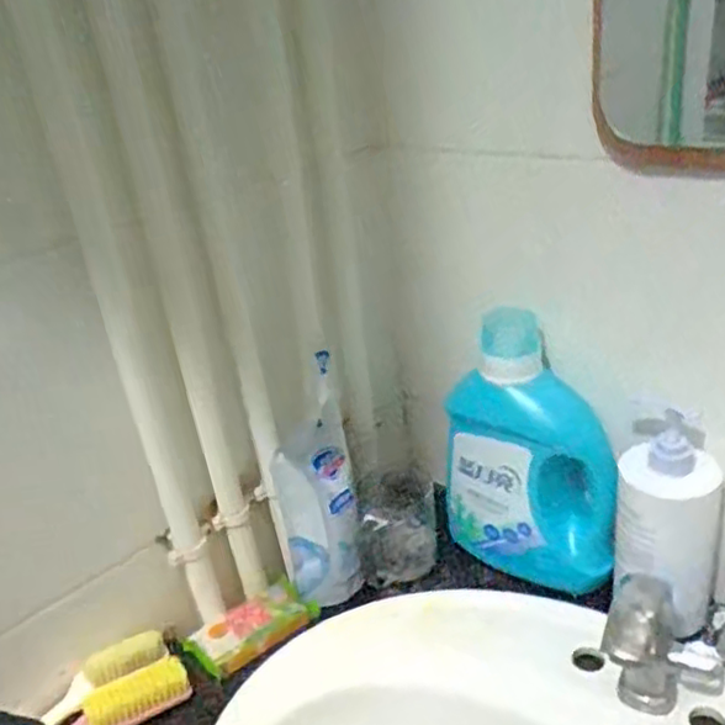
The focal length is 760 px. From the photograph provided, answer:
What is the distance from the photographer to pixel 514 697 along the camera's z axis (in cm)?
64.3

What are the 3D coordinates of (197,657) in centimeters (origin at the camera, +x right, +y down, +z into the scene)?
(-15.1, 27.1, 69.8)

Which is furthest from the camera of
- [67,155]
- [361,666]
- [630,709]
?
[361,666]

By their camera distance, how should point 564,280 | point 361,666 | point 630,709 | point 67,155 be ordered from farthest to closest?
1. point 564,280
2. point 361,666
3. point 630,709
4. point 67,155

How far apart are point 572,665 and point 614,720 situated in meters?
0.06

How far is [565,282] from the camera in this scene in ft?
2.77

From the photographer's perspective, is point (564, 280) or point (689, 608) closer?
point (689, 608)

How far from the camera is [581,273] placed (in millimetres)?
836

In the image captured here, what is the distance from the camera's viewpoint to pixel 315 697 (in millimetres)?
658

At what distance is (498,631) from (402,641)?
88 mm

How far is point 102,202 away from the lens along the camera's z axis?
456mm

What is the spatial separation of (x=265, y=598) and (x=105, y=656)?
15.1 centimetres

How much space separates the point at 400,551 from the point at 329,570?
7.1cm

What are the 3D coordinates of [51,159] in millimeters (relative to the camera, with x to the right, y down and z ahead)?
(-160, -104, 389)

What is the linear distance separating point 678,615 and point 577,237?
0.39 meters

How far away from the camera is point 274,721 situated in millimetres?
649

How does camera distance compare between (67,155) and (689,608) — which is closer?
(67,155)

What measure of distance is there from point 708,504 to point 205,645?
0.46 m

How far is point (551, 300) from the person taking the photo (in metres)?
0.86

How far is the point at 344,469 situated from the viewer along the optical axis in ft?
2.42

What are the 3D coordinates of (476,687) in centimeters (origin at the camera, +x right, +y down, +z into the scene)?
(9.8, 27.9, 65.3)

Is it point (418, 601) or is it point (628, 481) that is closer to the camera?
point (628, 481)

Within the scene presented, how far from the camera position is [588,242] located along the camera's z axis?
0.82 metres
